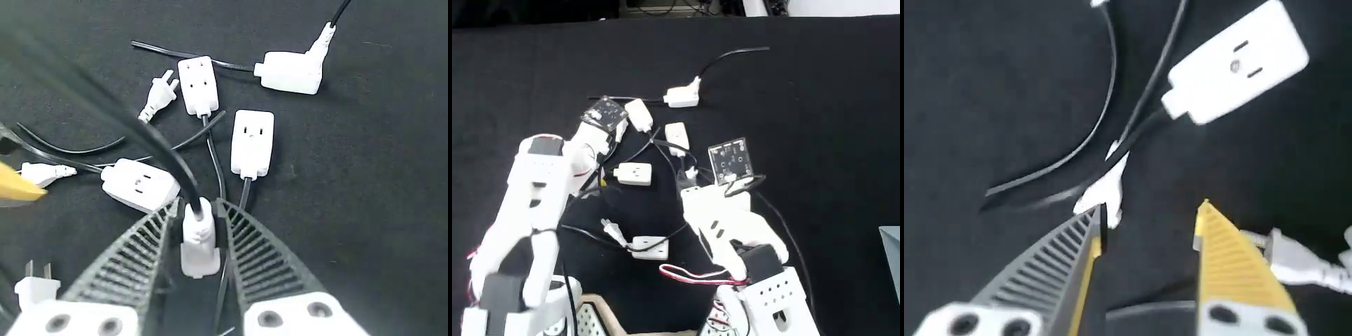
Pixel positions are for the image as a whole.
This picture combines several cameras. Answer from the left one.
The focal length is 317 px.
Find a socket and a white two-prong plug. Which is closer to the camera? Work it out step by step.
Socket: pixel (252, 140), depth ≈ 23.4 cm
White two-prong plug: pixel (196, 241), depth ≈ 11.8 cm
Depths: 11.8 < 23.4
Answer: white two-prong plug
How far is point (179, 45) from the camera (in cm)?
31.9
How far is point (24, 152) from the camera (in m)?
0.269
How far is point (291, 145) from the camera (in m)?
0.250
